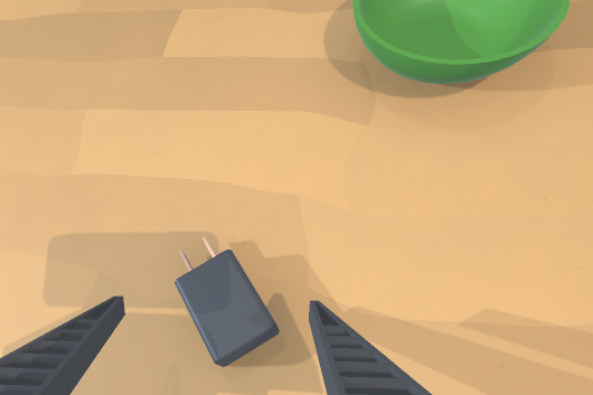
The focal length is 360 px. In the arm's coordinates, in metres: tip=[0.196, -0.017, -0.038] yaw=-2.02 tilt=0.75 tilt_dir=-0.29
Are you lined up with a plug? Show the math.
Plug: at (225, 307)
Spot straight below the gripper: (228, 319)
Offset right in the picture ≈ -0.001 m
Offset up in the picture ≈ 0.005 m
Picture right, in the arm's axes = (cos(yaw), sin(yaw)) = (cos(-2.02), sin(-2.02)) = (-0.434, -0.901)
Picture up, in the arm's axes = (-sin(yaw), cos(yaw)) = (0.901, -0.434)
Move = offset right · picture right + offset up · picture up = -0.001 · (-0.434, -0.901) + 0.005 · (0.901, -0.434) = (0.005, -0.001) m
New position = tip + move = (0.196, -0.017) + (0.005, -0.001) = (0.201, -0.018) m
Distance to move = √(0.005² + (-0.001)²) = 0.005 m
Lined up (within 0.02 m)? 0.005 < 0.02, so yes
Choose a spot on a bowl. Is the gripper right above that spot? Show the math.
Bowl: at (457, 22)
Spot straight below the gripper: (228, 319)
Offset right in the picture ≈ 0.128 m
Offset up in the picture ≈ 0.181 m
Picture right, in the arm's axes = (cos(yaw), sin(yaw)) = (cos(-2.02), sin(-2.02)) = (-0.434, -0.901)
Picture up, in the arm's axes = (-sin(yaw), cos(yaw)) = (0.901, -0.434)
Move = offset right · picture right + offset up · picture up = 0.128 · (-0.434, -0.901) + 0.181 · (0.901, -0.434) = (0.108, -0.194) m
New position = tip + move = (0.196, -0.017) + (0.108, -0.194) = (0.304, -0.211) m
Distance to move = √(0.108² + (-0.194)²) = 0.222 m
Lined up (within 0.02 m)? 0.222 ≥ 0.02, so no
